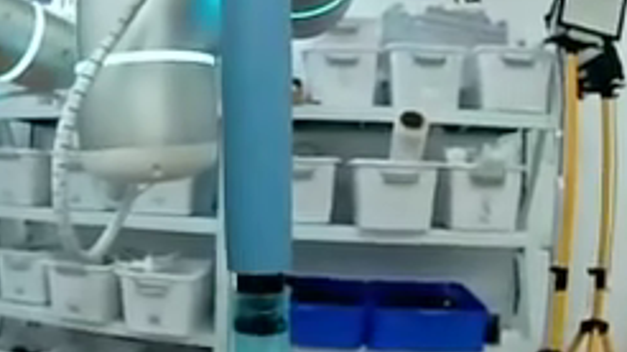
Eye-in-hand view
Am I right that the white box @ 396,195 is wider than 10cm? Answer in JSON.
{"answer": true}
